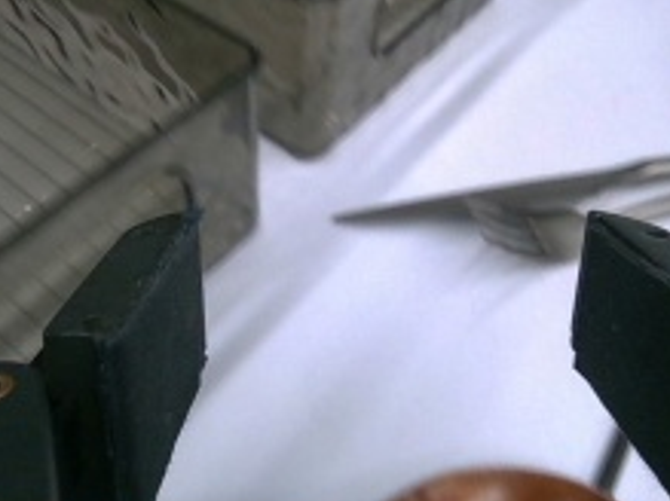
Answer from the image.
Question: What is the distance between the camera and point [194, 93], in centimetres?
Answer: The depth is 21.6 cm.

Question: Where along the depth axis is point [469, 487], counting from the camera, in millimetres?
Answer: 186 mm or so.

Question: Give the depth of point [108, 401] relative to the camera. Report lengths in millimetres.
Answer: Somewhere near 69 mm.

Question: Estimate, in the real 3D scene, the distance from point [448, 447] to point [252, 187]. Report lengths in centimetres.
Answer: I get 10.3 cm.

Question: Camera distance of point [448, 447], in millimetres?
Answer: It's roughly 203 mm from the lens.

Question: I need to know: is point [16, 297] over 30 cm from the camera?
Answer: Nope.

